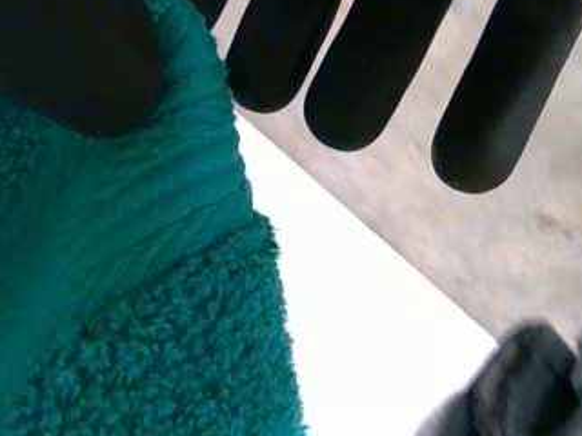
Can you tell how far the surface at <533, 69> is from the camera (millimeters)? Estimated at 124 mm.
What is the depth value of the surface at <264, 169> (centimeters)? I'd say 59.9 cm.
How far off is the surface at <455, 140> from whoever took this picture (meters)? Roughly 0.128 m.
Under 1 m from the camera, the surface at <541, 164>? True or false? True.
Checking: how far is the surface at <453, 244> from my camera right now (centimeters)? Approximately 63.1 cm.
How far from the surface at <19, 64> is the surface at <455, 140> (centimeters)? Roughly 7.9 cm.
